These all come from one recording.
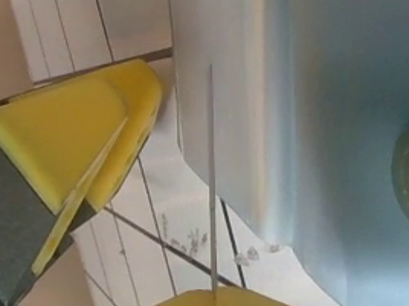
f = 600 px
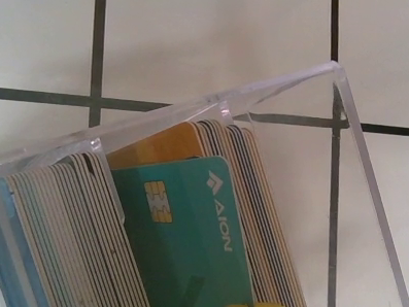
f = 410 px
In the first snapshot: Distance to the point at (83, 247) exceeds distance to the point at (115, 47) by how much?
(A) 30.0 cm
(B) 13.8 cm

A

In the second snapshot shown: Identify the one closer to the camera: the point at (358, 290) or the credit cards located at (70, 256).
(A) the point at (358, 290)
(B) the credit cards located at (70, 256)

B

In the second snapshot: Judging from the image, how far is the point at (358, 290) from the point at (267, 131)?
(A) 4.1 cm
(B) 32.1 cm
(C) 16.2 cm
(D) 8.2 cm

D

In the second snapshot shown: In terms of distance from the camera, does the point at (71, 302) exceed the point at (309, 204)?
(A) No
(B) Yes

A

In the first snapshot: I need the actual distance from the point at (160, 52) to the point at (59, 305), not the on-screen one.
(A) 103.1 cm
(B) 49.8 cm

B

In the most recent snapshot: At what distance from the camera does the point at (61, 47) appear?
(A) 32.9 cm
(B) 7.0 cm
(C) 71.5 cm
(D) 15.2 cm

D

